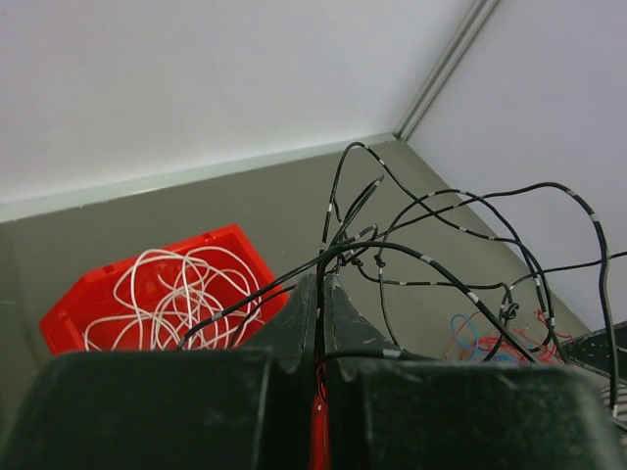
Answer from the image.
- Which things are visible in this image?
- Visible are black cables with light markings, a red bin, white cord, thin red and blue strands, a grey surface, pale walls and a dark gripper.
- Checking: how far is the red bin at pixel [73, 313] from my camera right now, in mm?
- Around 309 mm.
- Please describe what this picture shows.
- The picture shows a dark gripper close to a tangle of black cables with light markings, with a red bin of white cord resting on a grey surface behind them.
